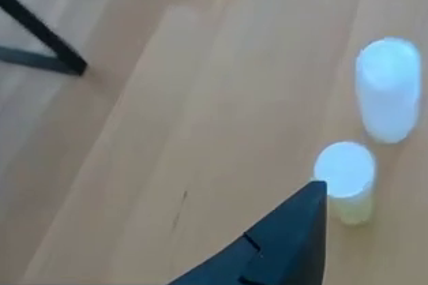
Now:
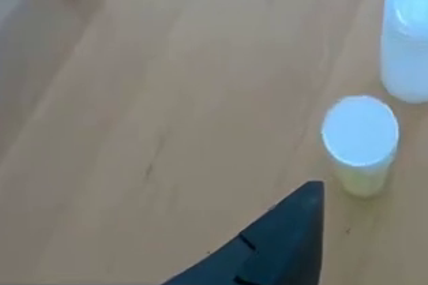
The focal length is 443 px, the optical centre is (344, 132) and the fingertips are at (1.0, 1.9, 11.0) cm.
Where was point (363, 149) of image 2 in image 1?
[348, 184]
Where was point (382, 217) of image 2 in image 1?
[372, 241]
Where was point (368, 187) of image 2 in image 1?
[358, 216]
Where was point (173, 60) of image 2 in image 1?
[190, 126]
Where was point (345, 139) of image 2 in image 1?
[334, 177]
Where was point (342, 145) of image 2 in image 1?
[331, 182]
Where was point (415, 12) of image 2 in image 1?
[380, 70]
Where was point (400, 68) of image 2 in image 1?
[374, 116]
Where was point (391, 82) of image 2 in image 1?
[371, 127]
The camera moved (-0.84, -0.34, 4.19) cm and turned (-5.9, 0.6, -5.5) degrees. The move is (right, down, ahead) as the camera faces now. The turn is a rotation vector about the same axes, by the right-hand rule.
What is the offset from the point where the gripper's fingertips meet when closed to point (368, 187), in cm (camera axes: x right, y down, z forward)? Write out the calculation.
Match in image 1: (358, 216)
Lens distortion: small
With the camera's turn undone = (358, 216) rotated by (5.9, -0.6, 5.5) degrees = (347, 170)
Parallax in x = 347 - 368 = -21 px
Pixels from centre = 347 - 344 = 3 px
Depth = (focal length · move right - pixels from centre · move ahead) / parallax = (443 · (-0.84) - 3 · 4.19) / (-21) = (-372.12 - 12.57) / (-21) = -384.69 / (-21) = 18.3 cm
Right of the camera = (x - centre x) · depth / focal length = (368 - 344) · 18.3 / 443 = 1.0 cm
Down from the camera = (y - centre y) · depth / focal length = (187 - 132) · 18.3 / 443 = 2.3 cm
From the fingertips = (right, down, depth) - fingertips = (1.0, 2.3, 18.3) - (1.0, 1.9, 11.0) = (0.0, 0.4, 7.3) cm
If I closed now, would that point be between the fingertips? no
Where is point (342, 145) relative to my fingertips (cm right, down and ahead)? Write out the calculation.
Match in image 1: (331, 182)
Lens distortion: small
With the camera's turn undone = (331, 182) rotated by (5.9, -0.6, 5.5) degrees = (324, 135)
Parallax in x = 324 - 342 = -18 px
Pixels from centre = 324 - 344 = -20 px
Depth = (focal length · move right - pixels from centre · move ahead) / parallax = (443 · (-0.84) - (-20) · 4.19) / (-18) = (-372.12 - (-83.8)) / (-18) = -288.32 / (-18) = 16.0 cm
Right of the camera = (x - centre x) · depth / focal length = (342 - 344) · 16.0 / 443 = -0.1 cm
Down from the camera = (y - centre y) · depth / focal length = (145 - 132) · 16.0 / 443 = 0.5 cm
From the fingertips = (right, down, depth) - fingertips = (-0.1, 0.5, 16.0) - (1.0, 1.9, 11.0) = (-1.1, -1.4, 5.0) cm
If I closed now, would that point be between the fingertips? no
